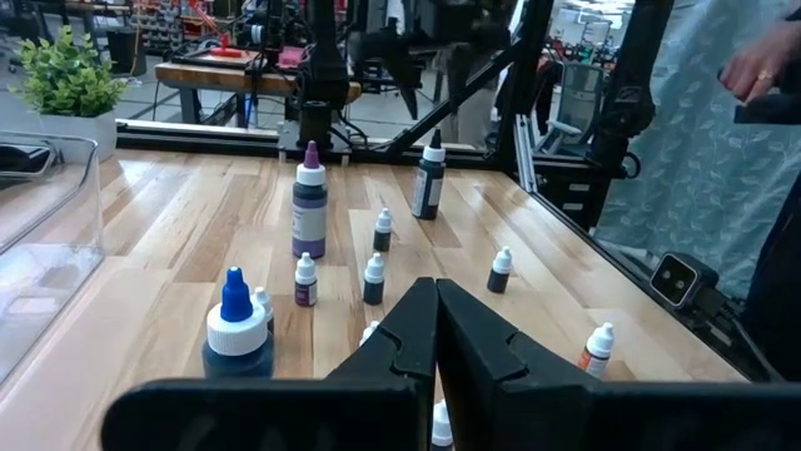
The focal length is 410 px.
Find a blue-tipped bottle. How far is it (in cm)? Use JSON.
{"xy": [238, 350], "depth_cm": 19.1}
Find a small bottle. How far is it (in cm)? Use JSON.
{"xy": [432, 162], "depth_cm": 51.7}
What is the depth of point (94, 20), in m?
3.006
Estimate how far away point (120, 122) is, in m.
0.682
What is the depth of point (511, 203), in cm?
64.4
